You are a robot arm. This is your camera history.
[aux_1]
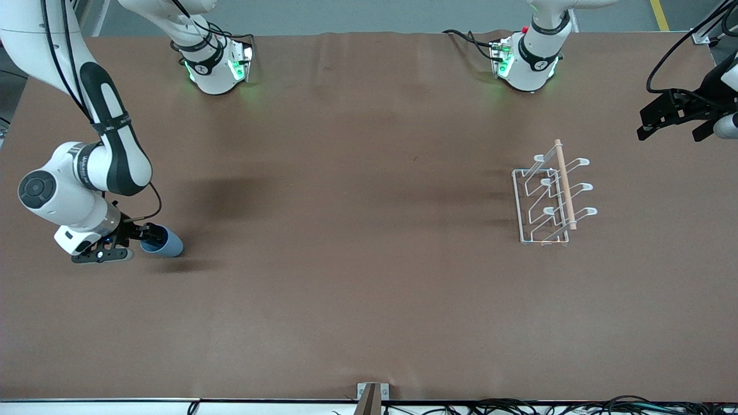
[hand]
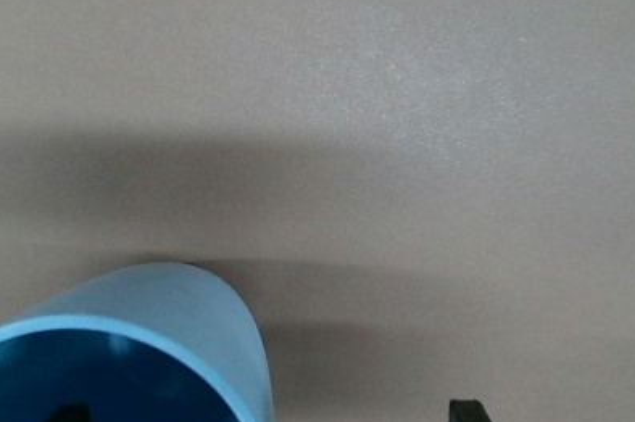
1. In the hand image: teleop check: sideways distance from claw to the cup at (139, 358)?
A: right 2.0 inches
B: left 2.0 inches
B: left 2.0 inches
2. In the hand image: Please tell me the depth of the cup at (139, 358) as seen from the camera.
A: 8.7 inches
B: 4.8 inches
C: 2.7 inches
A: 8.7 inches
